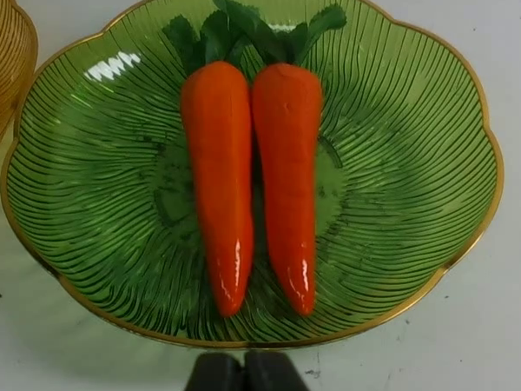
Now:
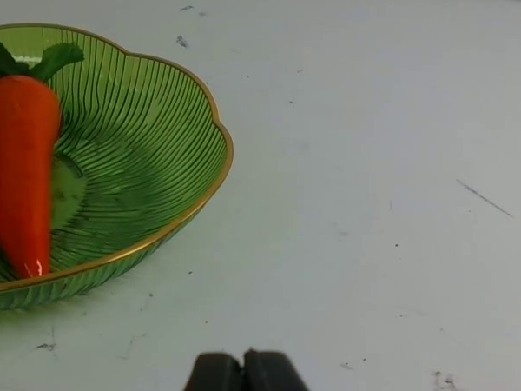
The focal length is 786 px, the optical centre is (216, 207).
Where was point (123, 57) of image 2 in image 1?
[388, 25]
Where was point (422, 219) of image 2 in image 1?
out of view
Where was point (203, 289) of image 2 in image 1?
[460, 318]
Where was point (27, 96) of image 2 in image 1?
[294, 95]
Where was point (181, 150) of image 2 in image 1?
[445, 149]
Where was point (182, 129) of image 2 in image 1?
[448, 121]
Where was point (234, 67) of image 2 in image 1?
[506, 2]
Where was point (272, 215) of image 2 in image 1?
out of view
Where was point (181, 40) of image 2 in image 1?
out of view
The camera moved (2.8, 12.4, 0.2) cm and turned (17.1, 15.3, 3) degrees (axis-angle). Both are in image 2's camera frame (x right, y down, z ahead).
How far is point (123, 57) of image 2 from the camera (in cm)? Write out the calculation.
Same point in image 1: (388, 25)
Lens distortion: small
With the camera's turn undone = (388, 25) rotated by (-17.1, -15.3, -3) degrees = (169, 262)
Shift in y = 262 - 57 = 205 px
Pixels from centre = 262 - 207 = 55 px
Depth = (focal length * move down - pixels from centre * move ahead) / shift = (786 * 12.4 - 55 * 0.2) / 205 = (9746.4 - 11) / 205 = 9735.4 / 205 = 47.5 cm
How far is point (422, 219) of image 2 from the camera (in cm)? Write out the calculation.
Same point in image 1: out of view, so can't triangulate
Depth ≈ 42.7 cm
